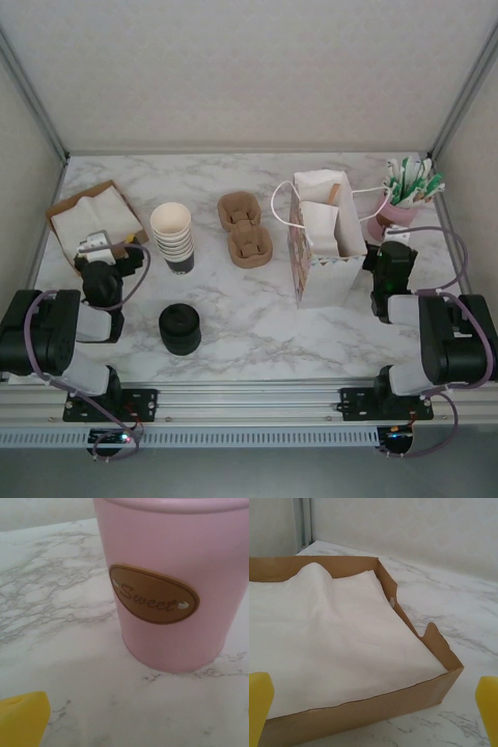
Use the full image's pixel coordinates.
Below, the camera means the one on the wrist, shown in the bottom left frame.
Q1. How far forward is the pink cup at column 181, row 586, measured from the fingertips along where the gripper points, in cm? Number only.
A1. 3.2

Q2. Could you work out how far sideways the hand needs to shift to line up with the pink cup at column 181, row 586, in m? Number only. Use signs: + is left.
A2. -0.016

